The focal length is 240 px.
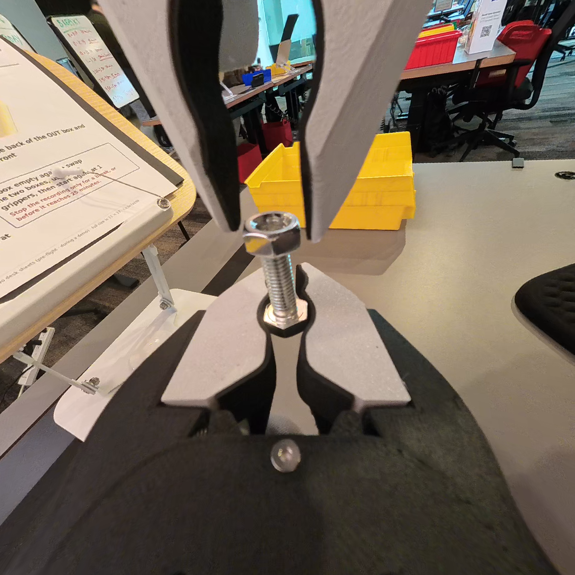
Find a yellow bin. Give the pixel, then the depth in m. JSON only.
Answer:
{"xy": [373, 193], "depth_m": 0.388}

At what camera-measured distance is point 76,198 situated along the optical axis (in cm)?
22.5

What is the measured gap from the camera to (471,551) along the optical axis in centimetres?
3.8

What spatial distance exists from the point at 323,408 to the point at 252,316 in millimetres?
39

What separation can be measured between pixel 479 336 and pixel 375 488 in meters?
0.310

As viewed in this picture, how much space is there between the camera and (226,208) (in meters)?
0.067

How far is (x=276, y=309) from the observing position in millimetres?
88

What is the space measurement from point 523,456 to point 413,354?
0.766ft

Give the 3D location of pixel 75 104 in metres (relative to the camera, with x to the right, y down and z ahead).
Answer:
(-0.227, -0.196, 0.259)

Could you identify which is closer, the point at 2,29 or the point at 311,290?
the point at 311,290

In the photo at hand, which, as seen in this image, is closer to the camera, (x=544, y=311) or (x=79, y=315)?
(x=544, y=311)

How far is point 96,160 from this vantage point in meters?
0.249

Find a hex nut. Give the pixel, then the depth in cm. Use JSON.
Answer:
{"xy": [271, 234], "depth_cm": 6.8}

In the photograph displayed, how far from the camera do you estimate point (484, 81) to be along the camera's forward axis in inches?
54.56

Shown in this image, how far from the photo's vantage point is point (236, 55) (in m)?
0.075

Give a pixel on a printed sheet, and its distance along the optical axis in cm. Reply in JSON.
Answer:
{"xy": [62, 186], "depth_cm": 22.4}

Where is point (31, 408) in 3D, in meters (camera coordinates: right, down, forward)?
(-0.332, 0.157, 0.313)

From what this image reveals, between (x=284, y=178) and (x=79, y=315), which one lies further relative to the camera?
(x=79, y=315)

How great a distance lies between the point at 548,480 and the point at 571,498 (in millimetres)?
13

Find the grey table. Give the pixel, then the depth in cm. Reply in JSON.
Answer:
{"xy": [466, 249], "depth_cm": 37.5}

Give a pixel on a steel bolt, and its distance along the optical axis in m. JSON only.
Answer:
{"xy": [280, 289], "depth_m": 0.083}

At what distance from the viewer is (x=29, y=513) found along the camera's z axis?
23.3 centimetres
